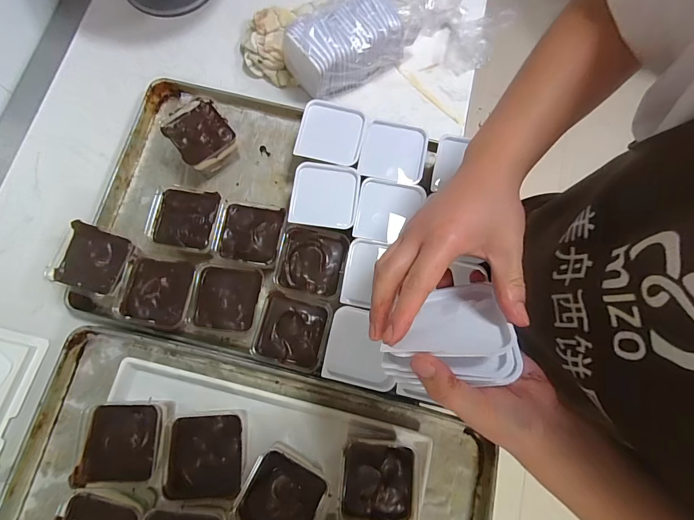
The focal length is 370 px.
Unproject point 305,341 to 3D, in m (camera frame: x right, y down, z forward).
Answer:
(-0.056, 0.109, 0.492)

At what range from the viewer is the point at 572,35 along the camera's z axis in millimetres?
305

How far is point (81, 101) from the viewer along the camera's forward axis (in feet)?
1.923

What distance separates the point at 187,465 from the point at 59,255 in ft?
1.104

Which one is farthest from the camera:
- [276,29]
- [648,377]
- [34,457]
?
[276,29]

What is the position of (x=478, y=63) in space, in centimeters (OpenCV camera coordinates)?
(24.1, -36.3, 67.1)

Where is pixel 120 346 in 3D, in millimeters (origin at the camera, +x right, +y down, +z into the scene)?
(-323, 122, 510)

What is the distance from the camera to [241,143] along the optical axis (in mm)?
608

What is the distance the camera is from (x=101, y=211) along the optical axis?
547 mm

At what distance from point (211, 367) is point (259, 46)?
0.534 m

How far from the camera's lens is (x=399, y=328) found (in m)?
0.273

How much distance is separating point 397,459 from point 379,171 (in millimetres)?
378

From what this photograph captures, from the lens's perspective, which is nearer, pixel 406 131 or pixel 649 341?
pixel 649 341

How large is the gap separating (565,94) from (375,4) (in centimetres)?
40.0

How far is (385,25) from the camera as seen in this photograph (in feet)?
1.850

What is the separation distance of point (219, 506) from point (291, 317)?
0.225 meters

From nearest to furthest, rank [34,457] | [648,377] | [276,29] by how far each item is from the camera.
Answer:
[648,377]
[34,457]
[276,29]

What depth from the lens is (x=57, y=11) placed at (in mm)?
627

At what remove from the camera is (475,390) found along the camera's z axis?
0.268m

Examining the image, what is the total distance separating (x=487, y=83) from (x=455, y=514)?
5.386 ft

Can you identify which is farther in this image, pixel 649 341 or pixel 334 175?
pixel 334 175

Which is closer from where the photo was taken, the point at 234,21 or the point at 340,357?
the point at 340,357

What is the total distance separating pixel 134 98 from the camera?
2.028 feet
